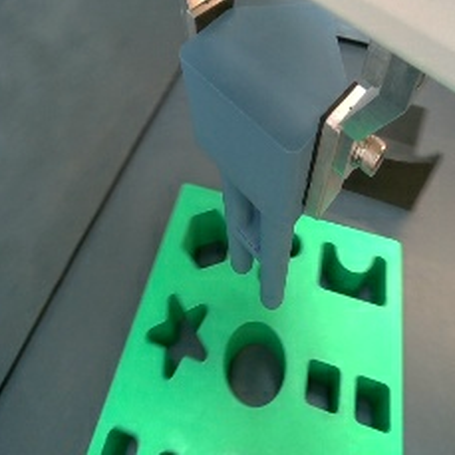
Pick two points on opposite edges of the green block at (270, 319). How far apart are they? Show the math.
Physical size: about 23.3 cm
Endpoints: (136, 319), (400, 319)
Size in the image = 400 - 136 = 264 px
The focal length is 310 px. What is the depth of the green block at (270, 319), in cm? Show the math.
Distance from the camera = focal length * physical size / size in the image = 310 * 23.3 / 264 = 27.4 cm
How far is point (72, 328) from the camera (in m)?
0.328
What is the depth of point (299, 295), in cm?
28.4
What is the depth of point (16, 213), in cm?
31.7
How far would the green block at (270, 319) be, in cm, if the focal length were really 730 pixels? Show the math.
Distance from the camera = focal length * physical size / size in the image = 730 * 23.3 / 264 = 64.4 cm
